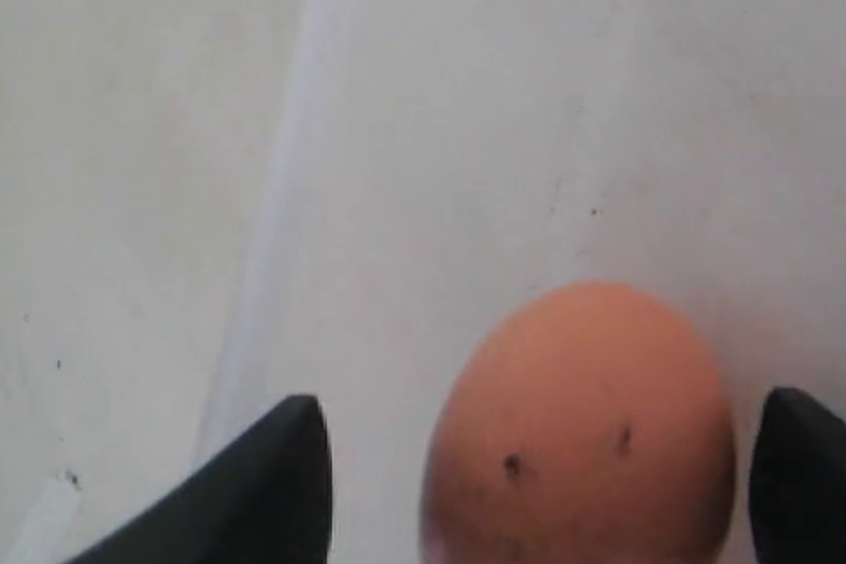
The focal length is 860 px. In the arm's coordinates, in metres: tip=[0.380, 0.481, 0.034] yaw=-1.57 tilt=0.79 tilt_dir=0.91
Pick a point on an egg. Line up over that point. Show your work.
Egg: pixel (577, 474)
Where the gripper would land: (543, 452)
Gap right in the picture ≈ 0.017 m
Gap up in the picture ≈ 0.001 m
Picture right, in the arm's axes = (cos(yaw), sin(yaw)) = (cos(-1.57), sin(-1.57)) = (0.001, -1.000)
Picture up, in the arm's axes = (-sin(yaw), cos(yaw)) = (1.000, 0.001)
Move = gap right · picture right + gap up · picture up = 0.017 · (0.001, -1.000) + 0.001 · (1.000, 0.001) = (0.001, -0.017) m
New position = tip + move = (0.380, 0.481) + (0.001, -0.017) = (0.381, 0.464) m
Distance to move = √(0.001² + (-0.017)²) = 0.017 m
Lined up to begin with (within 0.02 m)? 0.017 < 0.02, so yes
